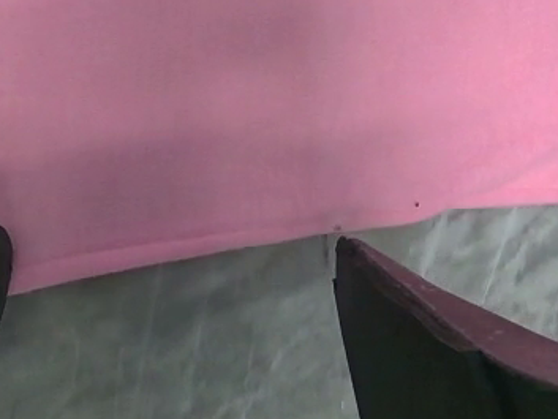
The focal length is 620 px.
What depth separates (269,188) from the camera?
175mm

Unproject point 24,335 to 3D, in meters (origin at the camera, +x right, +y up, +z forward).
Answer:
(-0.066, -0.033, 0.155)

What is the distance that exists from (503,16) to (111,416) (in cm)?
16.5

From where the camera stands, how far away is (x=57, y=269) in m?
0.15

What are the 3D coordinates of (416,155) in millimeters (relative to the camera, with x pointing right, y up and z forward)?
(41, 16, 193)

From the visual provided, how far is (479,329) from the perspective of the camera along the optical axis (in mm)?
96

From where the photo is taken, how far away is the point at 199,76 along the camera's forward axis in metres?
0.16

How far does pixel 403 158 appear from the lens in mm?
192

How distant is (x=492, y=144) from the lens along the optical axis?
205 mm

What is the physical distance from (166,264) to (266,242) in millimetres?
30

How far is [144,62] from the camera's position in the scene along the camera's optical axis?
14.9 cm

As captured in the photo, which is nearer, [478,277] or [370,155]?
[370,155]

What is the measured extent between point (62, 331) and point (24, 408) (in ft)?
0.08

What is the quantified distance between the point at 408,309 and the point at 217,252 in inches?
3.11

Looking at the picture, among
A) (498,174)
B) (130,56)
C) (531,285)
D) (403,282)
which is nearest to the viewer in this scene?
(403,282)

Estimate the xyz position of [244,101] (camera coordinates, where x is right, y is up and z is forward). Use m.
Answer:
(-0.009, 0.029, 0.164)

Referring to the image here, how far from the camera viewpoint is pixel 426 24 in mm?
182

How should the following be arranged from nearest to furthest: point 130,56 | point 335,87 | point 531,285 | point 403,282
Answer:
1. point 403,282
2. point 130,56
3. point 335,87
4. point 531,285

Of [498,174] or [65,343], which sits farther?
[498,174]

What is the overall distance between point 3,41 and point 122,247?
0.06m

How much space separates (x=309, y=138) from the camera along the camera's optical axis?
17.6cm

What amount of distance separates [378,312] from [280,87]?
0.07 m

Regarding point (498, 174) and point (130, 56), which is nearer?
point (130, 56)
